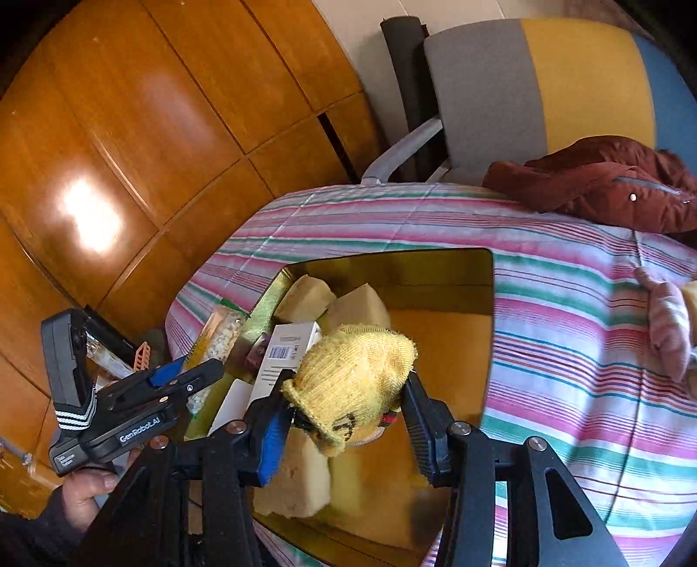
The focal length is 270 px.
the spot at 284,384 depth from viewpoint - 4 inches.
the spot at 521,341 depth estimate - 8 inches.
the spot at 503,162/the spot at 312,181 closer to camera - The spot at 503,162.
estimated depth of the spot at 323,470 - 7 inches.
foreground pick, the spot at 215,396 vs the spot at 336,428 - The spot at 336,428.
